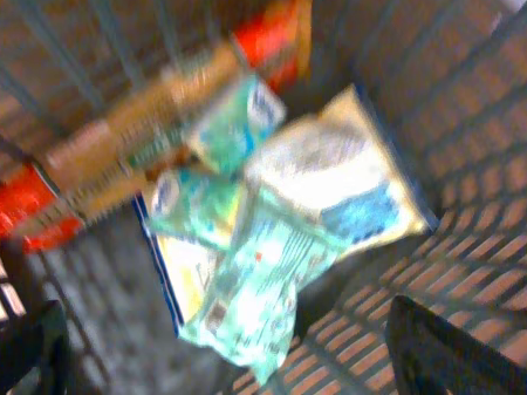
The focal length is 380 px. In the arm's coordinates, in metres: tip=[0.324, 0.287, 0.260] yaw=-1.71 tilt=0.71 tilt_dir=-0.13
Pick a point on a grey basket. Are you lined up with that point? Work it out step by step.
Grey basket: at (0, 55)
Spot straight below the gripper: (231, 294)
Gap right in the picture ≈ -0.127 m
Gap up in the picture ≈ 0.130 m
Picture right, in the arm's axes = (cos(yaw), sin(yaw)) = (cos(-1.71), sin(-1.71)) = (-0.139, -0.990)
Picture up, in the arm's axes = (-sin(yaw), cos(yaw)) = (0.990, -0.139)
Move = gap right * picture right + gap up * picture up = -0.127 * (-0.139, -0.990) + 0.130 * (0.990, -0.139) = (0.146, 0.108) m
Target = tip + move = (0.324, 0.287) + (0.146, 0.108) = (0.470, 0.395) m
Distance to move = sqrt(0.146^2 + 0.108^2) = 0.182 m
Lined up (within 0.02 m)? 0.182 >= 0.02, so no
